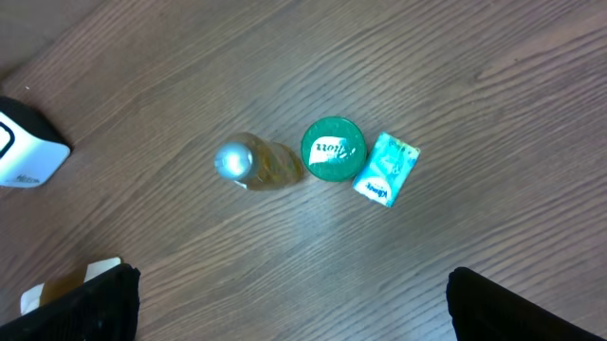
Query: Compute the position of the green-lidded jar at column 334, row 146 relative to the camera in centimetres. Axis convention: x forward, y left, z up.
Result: (29.7, -3.2, 2.2)
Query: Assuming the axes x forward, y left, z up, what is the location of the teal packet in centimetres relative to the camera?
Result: (34.7, -9.0, -1.1)
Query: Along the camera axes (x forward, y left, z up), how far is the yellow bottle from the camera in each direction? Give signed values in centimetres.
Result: (24.3, 3.3, 0.6)
